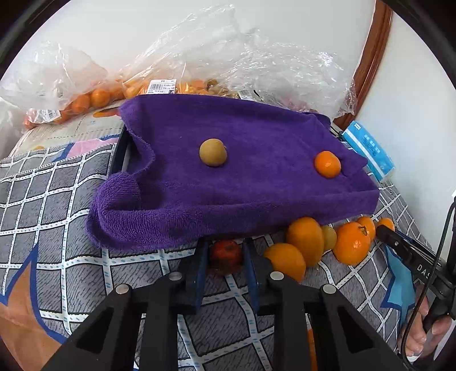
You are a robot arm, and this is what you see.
Query: Not the length, the width: how wide is the yellow-brown round fruit at (213,151)?
Result: 2.6 cm
Query: From where the camera stands, is the small orange at (327,164) or the red fruit at (225,254) closer?
Result: The red fruit
Query: how far is the small orange at (327,164) from the red fruit at (225,254) in real life
Result: 18.9 cm
Query: Which is nearest the camera out of the purple towel and the yellow-brown round fruit at (213,151)?
Result: The purple towel
Query: dist the purple towel at (170,200) to the yellow-brown round fruit at (213,151)?
Result: 6.1 cm
